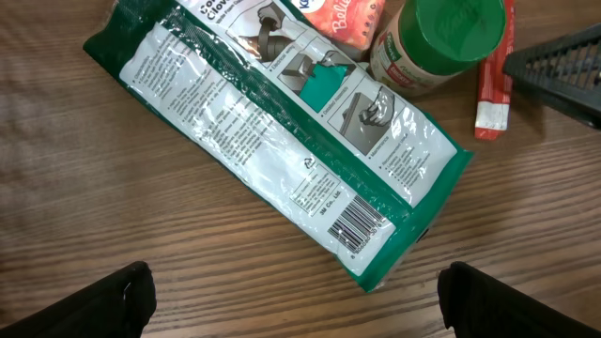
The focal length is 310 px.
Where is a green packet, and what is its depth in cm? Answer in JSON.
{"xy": [347, 159], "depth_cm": 22.4}
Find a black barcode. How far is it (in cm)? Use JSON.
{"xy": [355, 225], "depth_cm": 23.1}
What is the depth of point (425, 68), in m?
0.21
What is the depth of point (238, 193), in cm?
25.3
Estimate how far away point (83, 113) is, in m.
0.24
